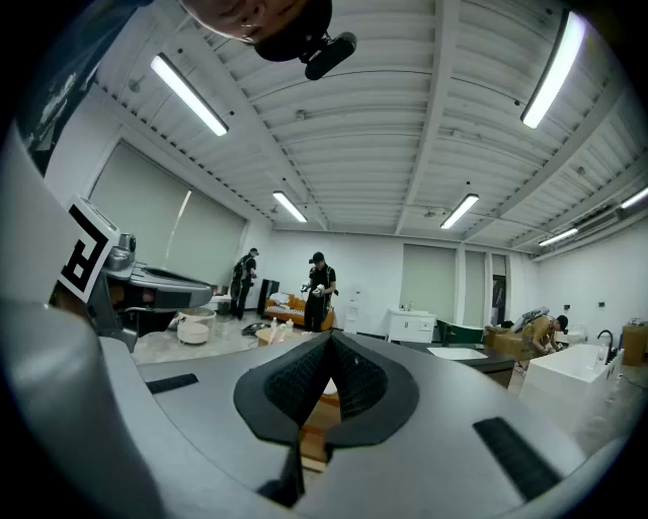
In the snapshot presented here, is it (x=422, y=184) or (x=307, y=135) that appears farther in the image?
(x=422, y=184)

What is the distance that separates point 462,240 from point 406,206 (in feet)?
7.15

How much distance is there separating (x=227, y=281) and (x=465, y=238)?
243.24 inches

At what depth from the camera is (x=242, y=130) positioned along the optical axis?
150.4 centimetres

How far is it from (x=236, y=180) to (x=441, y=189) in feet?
12.64

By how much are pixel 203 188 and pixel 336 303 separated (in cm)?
406.7

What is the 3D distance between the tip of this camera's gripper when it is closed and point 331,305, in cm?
394.8

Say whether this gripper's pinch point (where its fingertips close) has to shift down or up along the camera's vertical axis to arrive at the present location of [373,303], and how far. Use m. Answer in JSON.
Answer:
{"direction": "down", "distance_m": 1.058}

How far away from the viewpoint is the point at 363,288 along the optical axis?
12.390ft

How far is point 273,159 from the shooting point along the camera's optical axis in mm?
1842

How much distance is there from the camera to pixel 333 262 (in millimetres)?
4112

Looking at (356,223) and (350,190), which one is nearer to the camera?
(350,190)

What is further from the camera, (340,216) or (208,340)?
(340,216)

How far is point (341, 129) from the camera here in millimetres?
1455

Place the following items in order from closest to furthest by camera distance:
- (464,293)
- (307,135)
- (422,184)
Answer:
(307,135) < (422,184) < (464,293)

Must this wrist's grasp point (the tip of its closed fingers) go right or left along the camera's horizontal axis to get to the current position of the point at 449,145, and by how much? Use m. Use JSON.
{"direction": "right", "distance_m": 1.376}

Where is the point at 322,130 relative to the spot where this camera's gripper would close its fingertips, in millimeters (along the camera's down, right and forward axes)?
(-1565, -101, 1393)

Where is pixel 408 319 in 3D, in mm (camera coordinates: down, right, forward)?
(1315, 1648, 2969)

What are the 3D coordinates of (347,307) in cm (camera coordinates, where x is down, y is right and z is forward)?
(115.3, 38.0, 349.8)

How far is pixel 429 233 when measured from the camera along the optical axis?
3481 millimetres

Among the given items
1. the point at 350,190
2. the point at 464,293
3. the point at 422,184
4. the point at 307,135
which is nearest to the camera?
the point at 307,135

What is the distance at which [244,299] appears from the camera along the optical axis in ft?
10.82

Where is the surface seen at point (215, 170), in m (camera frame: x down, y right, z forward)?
(-1.738, -2.307, 2.365)

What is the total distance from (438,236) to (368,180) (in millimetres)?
2499

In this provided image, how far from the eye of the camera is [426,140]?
46.77 inches

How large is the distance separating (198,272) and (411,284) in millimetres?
5018

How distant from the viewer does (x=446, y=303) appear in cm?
328.5
